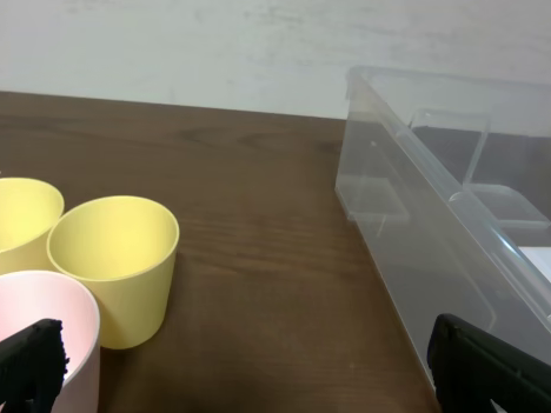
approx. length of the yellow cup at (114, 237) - 95 mm.
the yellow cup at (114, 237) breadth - 63 mm.
